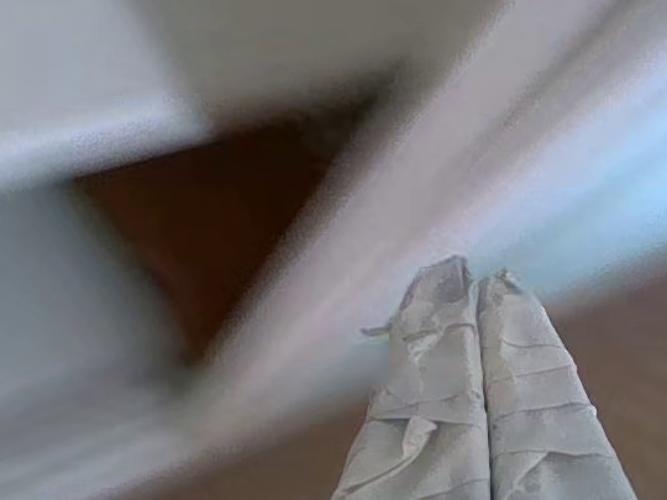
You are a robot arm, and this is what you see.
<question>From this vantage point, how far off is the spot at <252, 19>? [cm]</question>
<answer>around 34.8 cm</answer>
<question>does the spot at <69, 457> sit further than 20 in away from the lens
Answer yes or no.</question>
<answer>yes</answer>
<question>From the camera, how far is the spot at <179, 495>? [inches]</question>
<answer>around 30.5 in</answer>
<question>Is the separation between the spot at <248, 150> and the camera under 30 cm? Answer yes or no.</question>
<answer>no</answer>
